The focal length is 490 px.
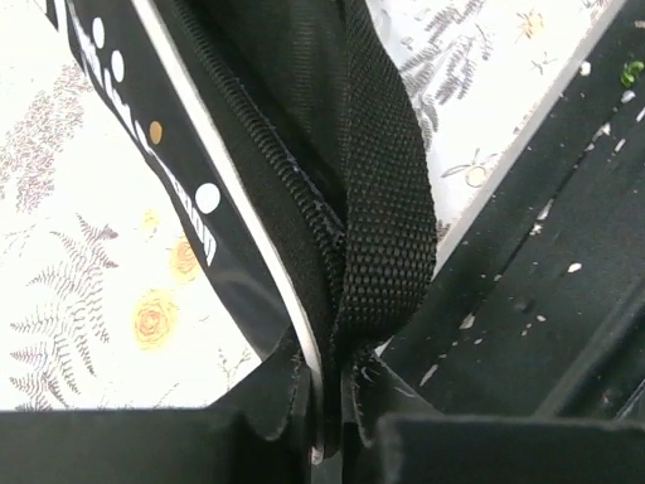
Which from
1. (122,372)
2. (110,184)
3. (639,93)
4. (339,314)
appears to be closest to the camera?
(339,314)

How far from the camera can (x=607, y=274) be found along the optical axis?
168mm

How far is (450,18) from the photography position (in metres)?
0.217

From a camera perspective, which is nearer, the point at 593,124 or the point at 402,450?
the point at 402,450

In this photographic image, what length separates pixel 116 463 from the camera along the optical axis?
0.103 ft

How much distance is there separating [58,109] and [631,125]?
0.353m

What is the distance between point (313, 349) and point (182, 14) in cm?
12.9

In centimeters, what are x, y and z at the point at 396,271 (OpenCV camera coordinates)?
(1.8, 0.7, 12.0)

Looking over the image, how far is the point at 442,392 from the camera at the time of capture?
7.40 inches

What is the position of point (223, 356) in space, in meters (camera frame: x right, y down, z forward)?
(-0.049, 0.057, 0.245)

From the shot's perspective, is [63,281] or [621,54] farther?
[63,281]

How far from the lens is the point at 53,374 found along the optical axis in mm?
309

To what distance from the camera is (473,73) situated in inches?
8.15

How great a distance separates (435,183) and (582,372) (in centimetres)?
9.2

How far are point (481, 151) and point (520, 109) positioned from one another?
0.022 meters

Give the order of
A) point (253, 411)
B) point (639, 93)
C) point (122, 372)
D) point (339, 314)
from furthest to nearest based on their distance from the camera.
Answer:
point (122, 372), point (639, 93), point (339, 314), point (253, 411)

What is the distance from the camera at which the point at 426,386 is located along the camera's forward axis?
19.2 centimetres

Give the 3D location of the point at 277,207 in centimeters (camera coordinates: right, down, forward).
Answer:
(-1.2, -0.9, 13.6)

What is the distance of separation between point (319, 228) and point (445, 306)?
8.5 centimetres

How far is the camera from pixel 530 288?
0.590ft

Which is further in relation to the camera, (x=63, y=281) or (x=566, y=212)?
(x=63, y=281)

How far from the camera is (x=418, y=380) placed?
195 millimetres

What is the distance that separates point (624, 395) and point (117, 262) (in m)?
0.265
